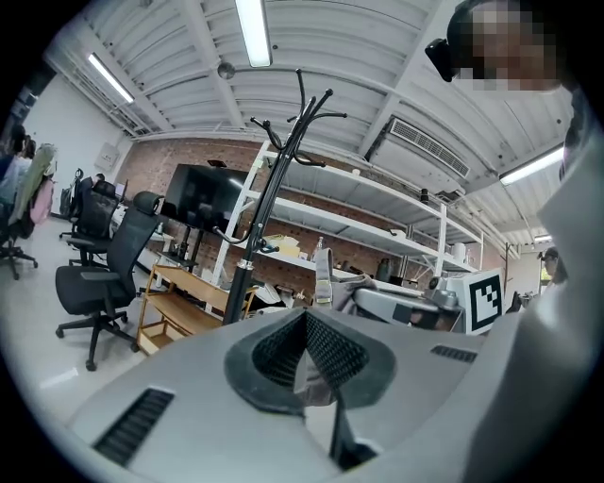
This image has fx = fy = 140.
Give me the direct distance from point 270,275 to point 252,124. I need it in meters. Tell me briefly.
Point 252,124 lies at a distance from point 270,275 of about 2.398m.

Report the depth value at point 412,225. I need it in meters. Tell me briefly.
Along the camera's viewing axis, point 412,225 is 1.669m out.

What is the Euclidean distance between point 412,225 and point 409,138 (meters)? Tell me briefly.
Point 412,225 and point 409,138 sit about 1.121m from each other.

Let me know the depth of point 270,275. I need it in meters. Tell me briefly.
By my estimate, point 270,275 is 1.643m from the camera.

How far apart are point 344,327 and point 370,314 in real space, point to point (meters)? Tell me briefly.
The distance of point 344,327 from point 370,314 is about 0.103m.

